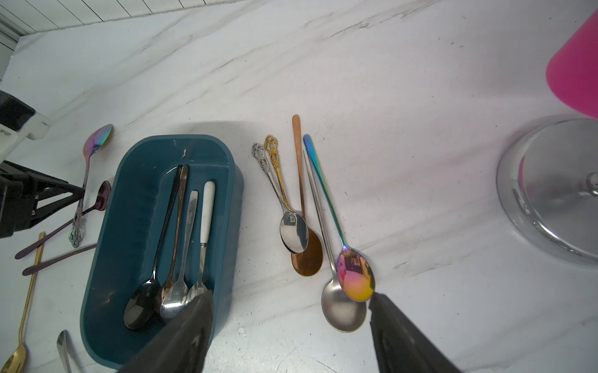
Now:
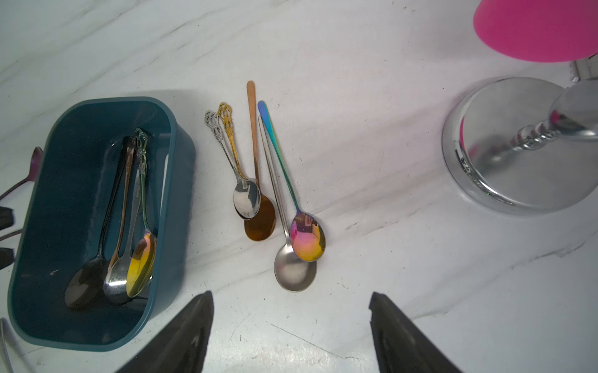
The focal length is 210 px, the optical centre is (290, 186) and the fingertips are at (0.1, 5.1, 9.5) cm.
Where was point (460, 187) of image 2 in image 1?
[518, 231]
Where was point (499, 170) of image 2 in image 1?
[560, 213]
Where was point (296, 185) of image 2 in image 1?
[341, 219]
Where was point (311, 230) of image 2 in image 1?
[361, 270]
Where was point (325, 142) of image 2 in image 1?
[371, 177]
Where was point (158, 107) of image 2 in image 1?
[215, 143]
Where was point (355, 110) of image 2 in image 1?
[402, 146]
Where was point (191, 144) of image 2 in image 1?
[240, 175]
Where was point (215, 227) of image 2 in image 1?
[261, 257]
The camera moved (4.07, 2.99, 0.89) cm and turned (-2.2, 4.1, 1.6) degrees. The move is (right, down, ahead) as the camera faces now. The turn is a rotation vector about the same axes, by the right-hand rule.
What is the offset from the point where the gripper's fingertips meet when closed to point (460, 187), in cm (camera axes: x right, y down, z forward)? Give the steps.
In image 1: (518, 231)
Lens distortion: small
With the camera's turn undone = (518, 231) rotated by (2.2, -4.1, -1.6) degrees = (487, 214)
Parallax in x = 487 − 460 = 27 px
Pixels from centre = 487 − 290 = 197 px
Depth = (focal length × move right − pixels from centre × move ahead) ÷ parallax = (210 × 4.07 − 197 × 0.89) ÷ 27 = (854.7 − 175.33) ÷ 27 = 679.37 ÷ 27 = 25.2 cm
Right of the camera = (x − centre x) × depth ÷ focal length = (460 − 290) × 25.2 ÷ 210 = 20.4 cm
Down from the camera = (y − centre y) × depth ÷ focal length = (187 − 186) × 25.2 ÷ 210 = 0.1 cm
Offset = (right, down, depth) − fingertips = (20.4, 0.1, 25.2) − (0.1, 5.1, 9.5) = (20.3, -5.0, 15.7) cm
Would closing now pinch that exact spot? no
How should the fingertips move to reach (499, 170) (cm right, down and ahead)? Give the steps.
In image 1: (560, 213)
Lens distortion: small, but non-square pixels can throw off triangulation
Depth by eye ≈ 22.4 cm
Right of the camera ≈ 22.4 cm
Down from the camera ≈ -1.6 cm
Offset = (right, down, depth) − fingertips = (22.4, -1.6, 22.4) − (0.1, 5.1, 9.5) = (22.3, -6.7, 12.9) cm
Would closing now pinch that exact spot? no
